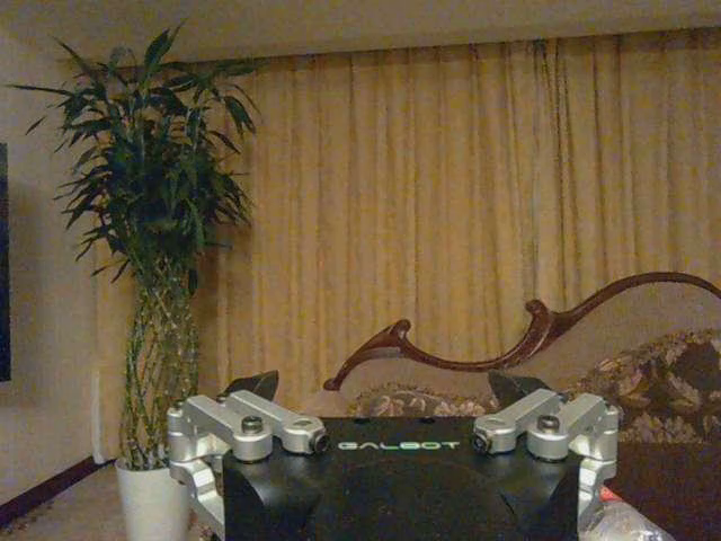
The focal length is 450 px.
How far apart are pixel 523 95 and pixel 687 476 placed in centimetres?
222.1

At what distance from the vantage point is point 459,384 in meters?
1.794

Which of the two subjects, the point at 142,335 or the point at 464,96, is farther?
the point at 464,96

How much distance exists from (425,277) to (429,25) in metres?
1.274

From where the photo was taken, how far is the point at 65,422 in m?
2.358

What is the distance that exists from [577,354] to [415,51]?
5.881ft

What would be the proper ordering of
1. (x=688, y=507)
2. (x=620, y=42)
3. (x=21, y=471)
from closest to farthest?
(x=688, y=507), (x=21, y=471), (x=620, y=42)

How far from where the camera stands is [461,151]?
7.880 feet

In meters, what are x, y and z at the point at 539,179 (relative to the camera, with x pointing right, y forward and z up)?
(0.941, 2.352, 0.513)

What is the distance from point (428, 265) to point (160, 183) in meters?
1.373

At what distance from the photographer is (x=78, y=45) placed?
2.227m

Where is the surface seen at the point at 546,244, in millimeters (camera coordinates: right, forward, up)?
(975, 2335, 169)

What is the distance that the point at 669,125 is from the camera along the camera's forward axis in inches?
90.88

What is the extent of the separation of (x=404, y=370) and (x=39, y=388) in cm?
183.9

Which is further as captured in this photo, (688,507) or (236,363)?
(236,363)

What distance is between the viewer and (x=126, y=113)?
6.305 feet

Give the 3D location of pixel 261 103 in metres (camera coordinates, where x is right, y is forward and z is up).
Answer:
(-0.571, 2.511, 0.983)

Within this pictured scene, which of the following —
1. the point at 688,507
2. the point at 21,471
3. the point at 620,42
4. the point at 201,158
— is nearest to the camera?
the point at 688,507

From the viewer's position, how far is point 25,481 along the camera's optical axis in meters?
2.107

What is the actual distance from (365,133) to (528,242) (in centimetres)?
106.9

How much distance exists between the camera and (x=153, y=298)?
183.7 centimetres

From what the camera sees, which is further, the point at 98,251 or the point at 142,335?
the point at 98,251

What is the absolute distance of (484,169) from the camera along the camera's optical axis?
7.813ft
